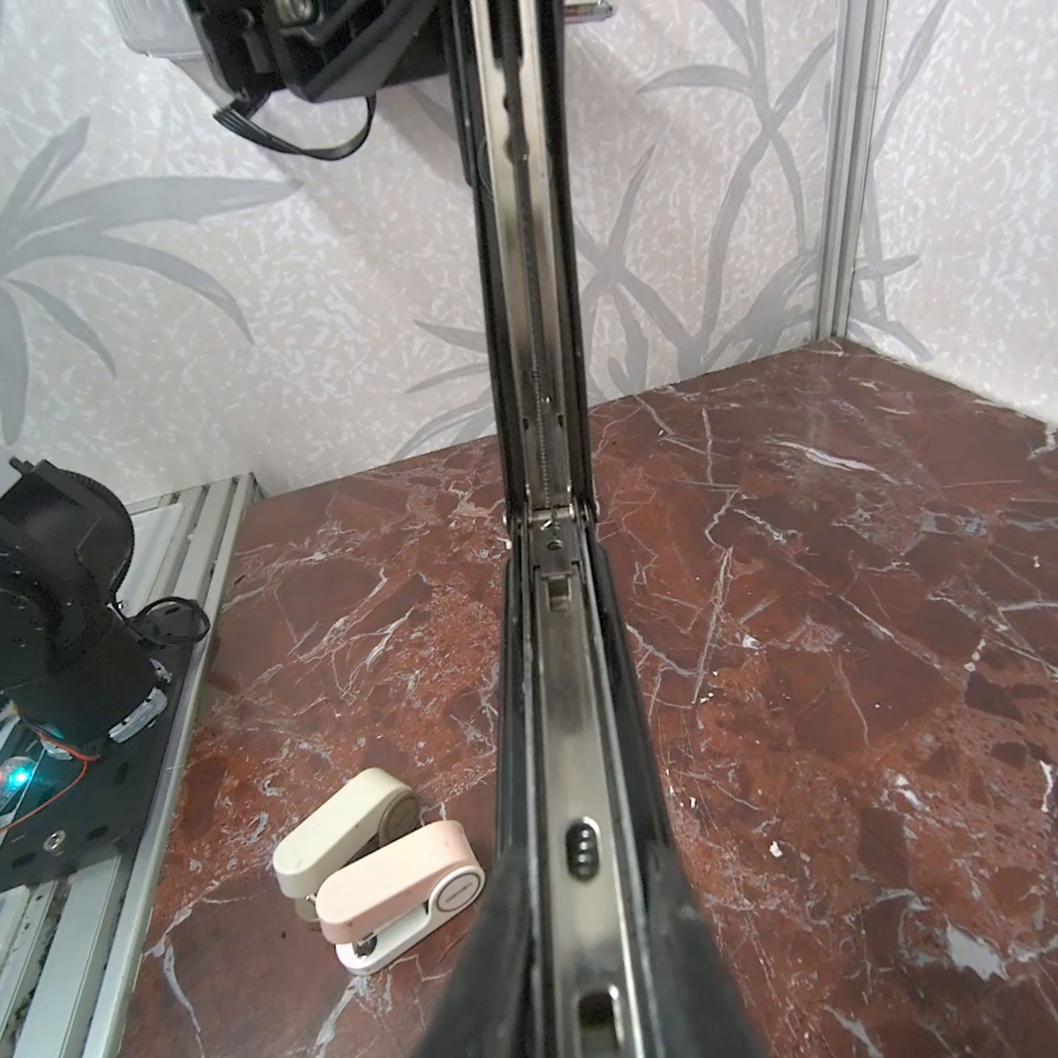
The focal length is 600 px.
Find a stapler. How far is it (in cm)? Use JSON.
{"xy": [388, 897], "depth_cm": 24.6}
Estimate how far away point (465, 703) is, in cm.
36.6
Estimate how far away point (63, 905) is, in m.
0.303
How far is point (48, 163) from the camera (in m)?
0.489
